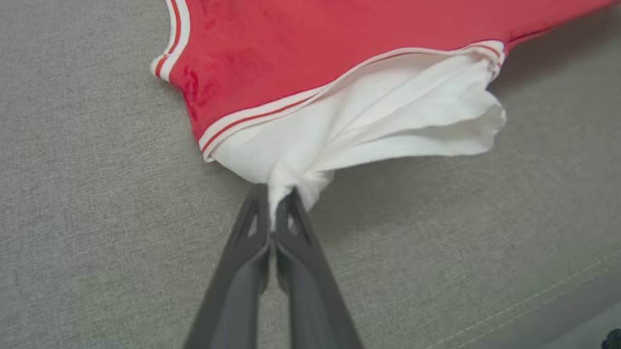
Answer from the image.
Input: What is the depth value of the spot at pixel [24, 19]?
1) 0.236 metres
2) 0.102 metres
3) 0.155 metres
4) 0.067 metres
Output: 1)
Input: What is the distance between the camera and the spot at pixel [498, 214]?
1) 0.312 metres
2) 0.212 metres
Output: 2)
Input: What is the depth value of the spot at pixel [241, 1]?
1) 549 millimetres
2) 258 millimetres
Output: 2)
